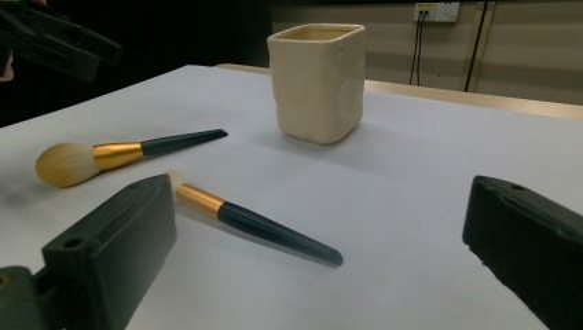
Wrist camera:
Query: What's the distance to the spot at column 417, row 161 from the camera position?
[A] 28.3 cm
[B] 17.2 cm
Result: [A] 28.3 cm
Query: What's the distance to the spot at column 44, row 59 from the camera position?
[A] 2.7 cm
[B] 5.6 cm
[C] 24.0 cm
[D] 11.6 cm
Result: [C] 24.0 cm
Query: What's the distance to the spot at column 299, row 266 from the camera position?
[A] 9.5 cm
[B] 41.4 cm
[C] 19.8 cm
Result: [C] 19.8 cm
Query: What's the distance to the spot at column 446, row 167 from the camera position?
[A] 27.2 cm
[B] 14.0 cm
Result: [A] 27.2 cm
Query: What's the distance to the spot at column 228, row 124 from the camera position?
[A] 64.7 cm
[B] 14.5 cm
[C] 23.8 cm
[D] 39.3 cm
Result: [D] 39.3 cm
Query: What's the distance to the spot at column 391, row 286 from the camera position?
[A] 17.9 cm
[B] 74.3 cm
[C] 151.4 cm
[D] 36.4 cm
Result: [A] 17.9 cm
